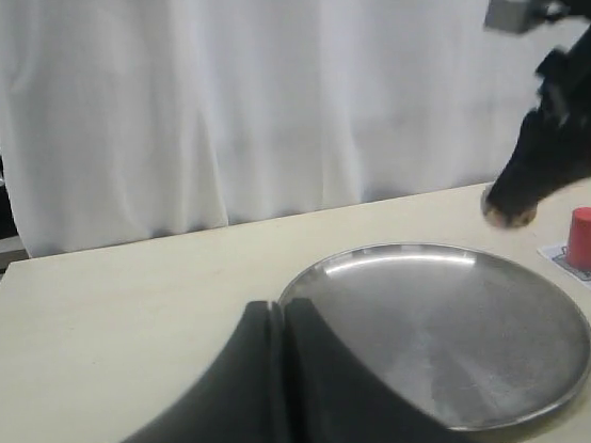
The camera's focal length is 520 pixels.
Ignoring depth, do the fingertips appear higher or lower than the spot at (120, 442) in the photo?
In the photo, the fingertips appear higher than the spot at (120, 442).
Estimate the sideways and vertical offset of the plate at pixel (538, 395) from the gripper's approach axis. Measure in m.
It's 0.180 metres right and 0.172 metres down.
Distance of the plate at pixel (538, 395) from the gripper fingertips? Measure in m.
About 0.322 metres straight-line.
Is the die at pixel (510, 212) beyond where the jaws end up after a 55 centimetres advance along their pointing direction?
No.
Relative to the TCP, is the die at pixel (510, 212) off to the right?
Yes.
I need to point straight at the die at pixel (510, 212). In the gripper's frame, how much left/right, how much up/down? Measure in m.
Move 0.160 metres right and 0.052 metres down.
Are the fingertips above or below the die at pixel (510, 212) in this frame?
In the frame, the fingertips are below the die at pixel (510, 212).
